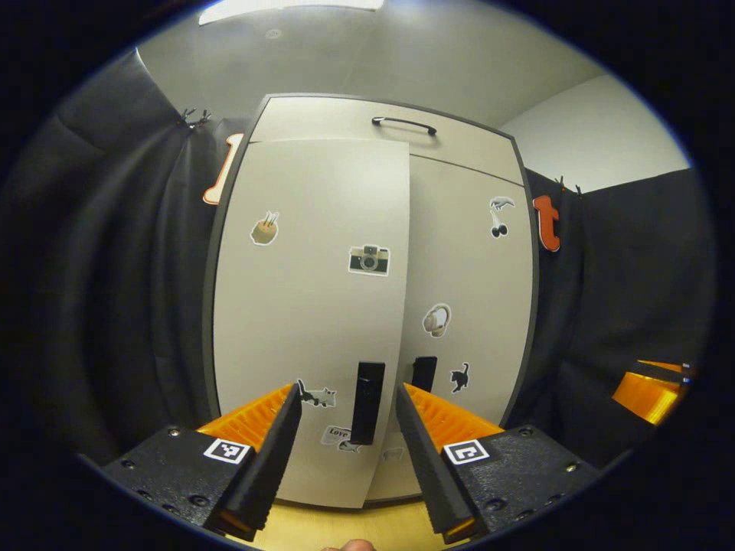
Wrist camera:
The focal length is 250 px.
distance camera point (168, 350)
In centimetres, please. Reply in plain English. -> The z-distance from the camera to point (168, 350) is 46.3 cm.
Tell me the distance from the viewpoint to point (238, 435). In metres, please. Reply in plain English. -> The range from the camera to point (238, 435) is 0.073 m.
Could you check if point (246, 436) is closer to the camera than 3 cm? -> no
